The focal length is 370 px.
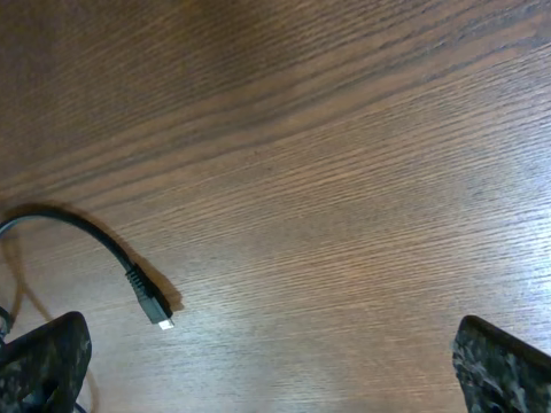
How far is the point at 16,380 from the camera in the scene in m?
0.07

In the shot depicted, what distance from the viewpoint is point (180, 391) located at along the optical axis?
288 millimetres

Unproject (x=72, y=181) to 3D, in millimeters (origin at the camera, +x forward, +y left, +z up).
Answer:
(218, 120, 15)

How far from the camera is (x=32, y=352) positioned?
0.07 metres

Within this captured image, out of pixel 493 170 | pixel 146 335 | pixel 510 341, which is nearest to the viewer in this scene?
pixel 510 341

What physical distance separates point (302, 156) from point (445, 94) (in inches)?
2.62

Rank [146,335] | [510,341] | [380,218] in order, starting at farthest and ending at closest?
[146,335], [380,218], [510,341]

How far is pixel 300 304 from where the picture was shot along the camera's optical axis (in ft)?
0.72

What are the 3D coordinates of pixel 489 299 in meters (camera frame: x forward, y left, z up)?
(0.191, -0.110, -0.048)

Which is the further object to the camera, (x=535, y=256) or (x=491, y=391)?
(x=535, y=256)

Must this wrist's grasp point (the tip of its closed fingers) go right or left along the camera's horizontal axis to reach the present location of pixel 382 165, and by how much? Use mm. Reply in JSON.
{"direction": "right", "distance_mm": 51}

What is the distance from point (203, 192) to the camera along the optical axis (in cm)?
20.1

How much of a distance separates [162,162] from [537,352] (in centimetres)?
17.6

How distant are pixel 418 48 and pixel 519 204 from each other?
0.272 ft

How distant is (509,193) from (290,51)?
0.376 ft

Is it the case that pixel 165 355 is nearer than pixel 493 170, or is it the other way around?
pixel 493 170

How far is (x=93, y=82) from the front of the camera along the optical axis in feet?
0.61

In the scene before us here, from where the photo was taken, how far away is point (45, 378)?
0.254 feet

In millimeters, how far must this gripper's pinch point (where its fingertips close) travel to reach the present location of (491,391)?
51

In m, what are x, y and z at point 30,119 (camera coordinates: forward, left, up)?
(0.205, 0.137, 0.049)

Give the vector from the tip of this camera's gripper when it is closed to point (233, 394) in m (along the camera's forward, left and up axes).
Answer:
(0.179, 0.030, -0.104)

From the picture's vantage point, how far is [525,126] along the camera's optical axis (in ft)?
0.50

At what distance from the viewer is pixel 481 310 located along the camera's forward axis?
0.639 feet

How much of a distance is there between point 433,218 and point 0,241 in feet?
0.92

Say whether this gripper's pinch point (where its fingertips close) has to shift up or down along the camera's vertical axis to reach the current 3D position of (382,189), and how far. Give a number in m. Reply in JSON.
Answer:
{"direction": "up", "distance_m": 0.042}

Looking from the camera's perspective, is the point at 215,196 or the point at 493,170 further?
the point at 215,196

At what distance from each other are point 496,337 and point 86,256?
237 millimetres
